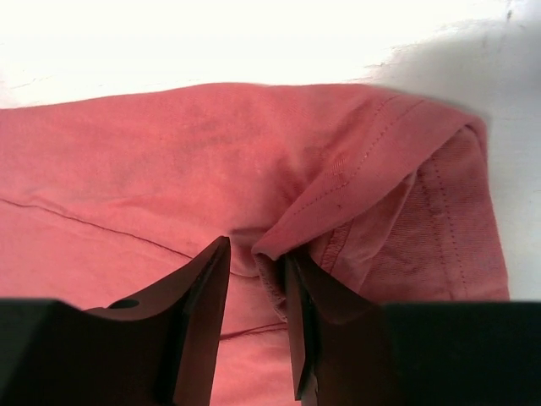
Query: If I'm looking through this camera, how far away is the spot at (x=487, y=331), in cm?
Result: about 3.2 cm
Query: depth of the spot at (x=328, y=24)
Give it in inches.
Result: about 4.5 in
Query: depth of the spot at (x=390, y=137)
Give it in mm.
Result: about 107 mm
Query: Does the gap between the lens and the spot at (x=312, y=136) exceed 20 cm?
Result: no
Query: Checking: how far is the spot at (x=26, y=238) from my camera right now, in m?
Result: about 0.220 m
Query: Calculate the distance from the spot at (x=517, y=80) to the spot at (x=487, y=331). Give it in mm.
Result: about 103 mm
